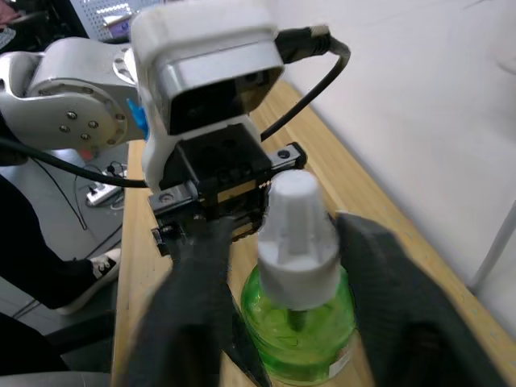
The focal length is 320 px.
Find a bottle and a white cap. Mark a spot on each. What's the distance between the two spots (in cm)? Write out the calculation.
Bottle: at (296, 300), depth ~ 9.8 cm
White cap: at (298, 245), depth ~ 8.9 cm
Gap across the image ~ 1.8 cm
Depth gap = 9.8 - 8.9 = 0.9 cm
Distance = sqrt(gap across the image**2 + depth gap**2) = sqrt(1.8**2 + 0.9**2) = 2.0 cm
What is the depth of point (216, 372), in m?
0.07
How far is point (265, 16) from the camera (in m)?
0.10
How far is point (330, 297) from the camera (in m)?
0.10
